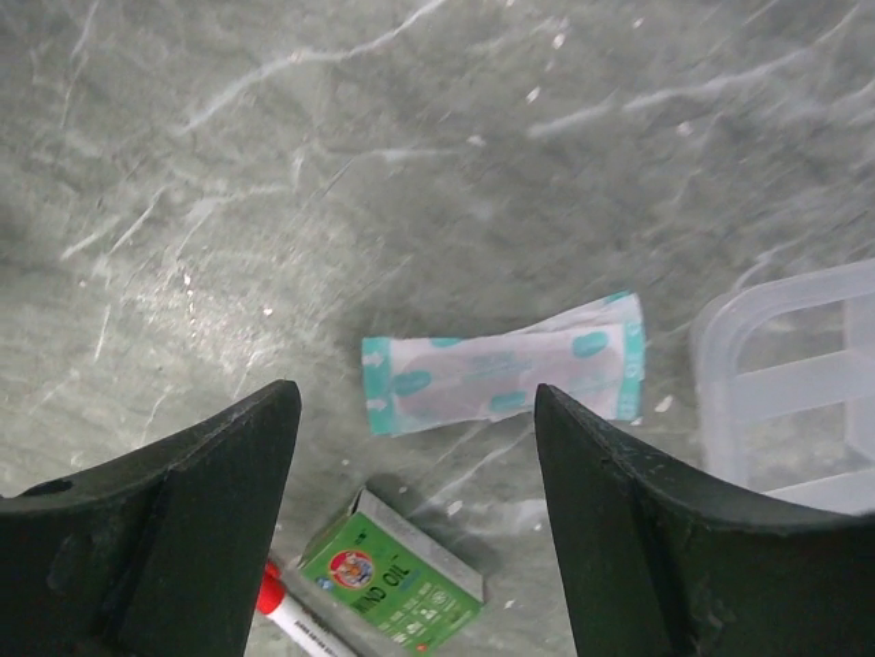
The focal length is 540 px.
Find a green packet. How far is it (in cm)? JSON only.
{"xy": [372, 560], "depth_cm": 17.4}
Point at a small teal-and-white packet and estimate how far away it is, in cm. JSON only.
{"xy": [424, 382], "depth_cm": 15.8}
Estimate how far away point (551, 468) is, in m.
0.130
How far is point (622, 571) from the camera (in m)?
0.083
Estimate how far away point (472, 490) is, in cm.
19.2
